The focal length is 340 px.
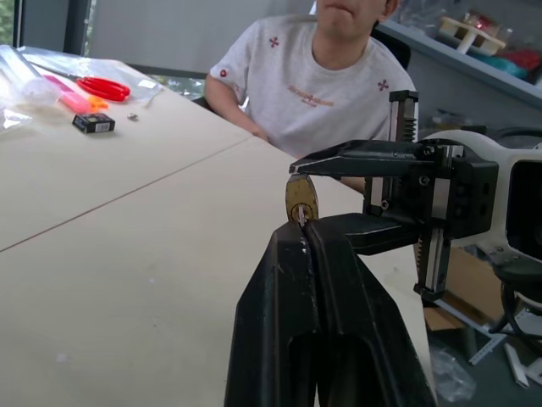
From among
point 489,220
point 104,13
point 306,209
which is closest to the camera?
point 306,209

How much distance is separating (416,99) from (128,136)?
0.38 metres

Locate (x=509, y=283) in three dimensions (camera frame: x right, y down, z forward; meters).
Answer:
(0.172, 0.056, 0.238)

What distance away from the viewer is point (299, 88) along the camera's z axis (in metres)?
0.81

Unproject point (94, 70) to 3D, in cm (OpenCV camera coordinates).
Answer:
(-29.4, -22.5, 54.9)

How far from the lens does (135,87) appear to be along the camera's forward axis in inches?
22.65

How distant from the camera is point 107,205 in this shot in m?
0.30

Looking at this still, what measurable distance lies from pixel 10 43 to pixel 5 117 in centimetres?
49.1

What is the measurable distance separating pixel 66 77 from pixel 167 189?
27.8 centimetres

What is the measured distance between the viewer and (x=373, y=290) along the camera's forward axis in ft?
0.21

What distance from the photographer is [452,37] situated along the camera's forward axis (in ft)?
3.84

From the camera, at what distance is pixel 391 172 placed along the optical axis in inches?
5.34

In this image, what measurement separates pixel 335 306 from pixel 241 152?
0.52 meters

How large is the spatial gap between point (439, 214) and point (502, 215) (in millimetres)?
27

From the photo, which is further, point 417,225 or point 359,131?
point 359,131

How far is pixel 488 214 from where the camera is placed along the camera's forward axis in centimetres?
14.5

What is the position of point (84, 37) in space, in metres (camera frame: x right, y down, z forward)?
(-0.382, -0.344, 0.672)

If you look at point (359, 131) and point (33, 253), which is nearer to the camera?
point (33, 253)

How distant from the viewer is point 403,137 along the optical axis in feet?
0.53

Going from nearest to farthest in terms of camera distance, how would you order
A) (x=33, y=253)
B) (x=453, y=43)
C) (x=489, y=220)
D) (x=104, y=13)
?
(x=489, y=220), (x=33, y=253), (x=104, y=13), (x=453, y=43)

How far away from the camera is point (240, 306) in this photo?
64 millimetres

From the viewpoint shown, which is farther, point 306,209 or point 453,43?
point 453,43

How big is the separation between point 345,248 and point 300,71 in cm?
81.0
